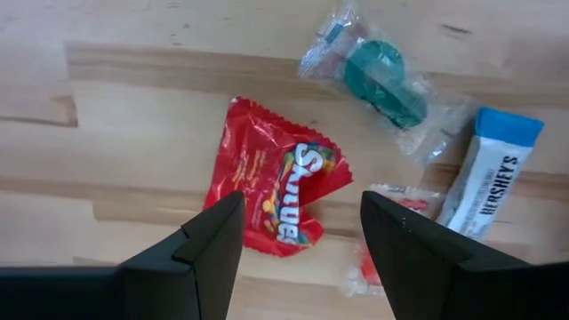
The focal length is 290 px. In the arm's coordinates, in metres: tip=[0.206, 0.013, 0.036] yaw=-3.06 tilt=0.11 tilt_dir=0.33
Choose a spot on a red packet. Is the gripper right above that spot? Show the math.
Red packet: pixel (281, 164)
Where the gripper would land: (312, 178)
Offset right in the image ≈ -0.015 m
Offset up in the image ≈ 0.003 m
Image right, in the arm's axes = (cos(yaw), sin(yaw)) = (cos(-3.06), sin(-3.06)) = (-0.997, -0.082)
Image up, in the arm's axes = (-sin(yaw), cos(yaw)) = (0.082, -0.997)
Move = offset right * image right + offset up * image up = -0.015 * (-0.997, -0.082) + 0.003 * (0.082, -0.997) = (0.015, -0.002) m
Target = tip + move = (0.206, 0.013) + (0.015, -0.002) = (0.221, 0.011) m
Distance to move = sqrt(0.015^2 + (-0.002)^2) = 0.015 m
Lined up (within 0.02 m)? 0.015 < 0.02, so yes
